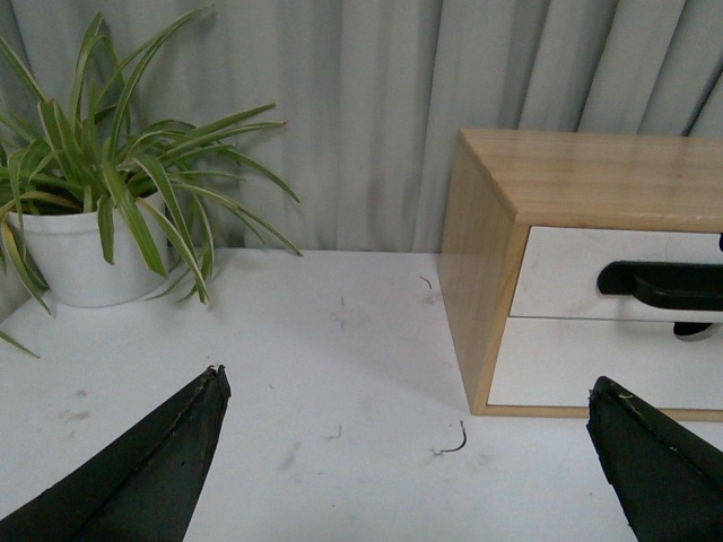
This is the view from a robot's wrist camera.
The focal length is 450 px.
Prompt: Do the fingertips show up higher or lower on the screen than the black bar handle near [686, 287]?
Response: lower

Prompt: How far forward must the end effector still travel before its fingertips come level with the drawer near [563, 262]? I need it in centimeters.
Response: 22.1 cm

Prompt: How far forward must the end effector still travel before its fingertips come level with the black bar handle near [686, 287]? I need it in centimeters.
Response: 20.2 cm

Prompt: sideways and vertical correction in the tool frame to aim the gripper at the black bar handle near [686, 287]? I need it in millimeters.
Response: right 229 mm and down 100 mm

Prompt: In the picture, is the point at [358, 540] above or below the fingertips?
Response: below

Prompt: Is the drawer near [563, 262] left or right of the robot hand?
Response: right

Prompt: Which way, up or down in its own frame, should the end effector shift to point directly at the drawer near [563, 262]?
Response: down

